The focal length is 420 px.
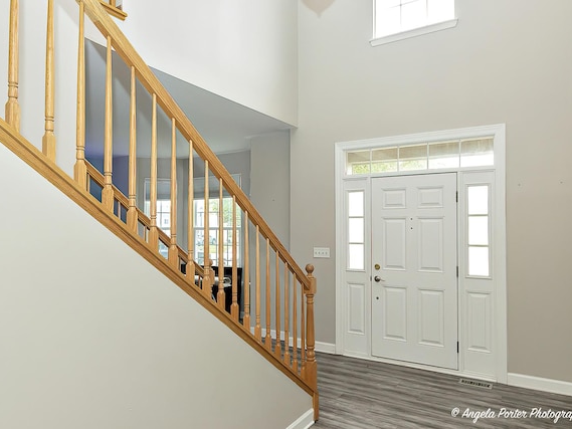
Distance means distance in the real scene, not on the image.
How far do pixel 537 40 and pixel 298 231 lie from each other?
293 cm

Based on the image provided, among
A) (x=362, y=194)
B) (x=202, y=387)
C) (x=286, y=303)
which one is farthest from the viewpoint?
(x=362, y=194)

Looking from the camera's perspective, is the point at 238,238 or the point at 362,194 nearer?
the point at 362,194

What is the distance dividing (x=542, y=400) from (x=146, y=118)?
4.49 metres

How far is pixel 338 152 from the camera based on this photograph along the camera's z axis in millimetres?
4624

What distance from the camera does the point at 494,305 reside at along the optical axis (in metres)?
3.84

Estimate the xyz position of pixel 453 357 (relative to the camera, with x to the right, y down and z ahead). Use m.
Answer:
(1.60, 1.36, 4.00)

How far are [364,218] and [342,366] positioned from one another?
1543mm

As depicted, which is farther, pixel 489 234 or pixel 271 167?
pixel 271 167

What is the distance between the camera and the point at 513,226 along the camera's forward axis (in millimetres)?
3767

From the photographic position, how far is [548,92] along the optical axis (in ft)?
11.9

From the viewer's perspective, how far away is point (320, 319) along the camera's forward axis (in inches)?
186

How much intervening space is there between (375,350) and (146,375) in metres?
3.21

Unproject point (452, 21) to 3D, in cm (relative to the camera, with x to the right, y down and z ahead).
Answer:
(160, -185, 403)

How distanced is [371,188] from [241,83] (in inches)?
68.3

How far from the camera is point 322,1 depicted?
4753 mm

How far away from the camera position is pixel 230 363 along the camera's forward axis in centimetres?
216

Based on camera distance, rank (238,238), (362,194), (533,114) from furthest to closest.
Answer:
(238,238), (362,194), (533,114)

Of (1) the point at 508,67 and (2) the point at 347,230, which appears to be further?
(2) the point at 347,230

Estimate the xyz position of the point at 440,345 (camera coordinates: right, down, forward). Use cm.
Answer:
(150, 127, 408)

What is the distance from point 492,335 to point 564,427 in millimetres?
985

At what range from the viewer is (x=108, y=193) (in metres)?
1.59

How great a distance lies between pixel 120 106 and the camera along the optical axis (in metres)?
4.13
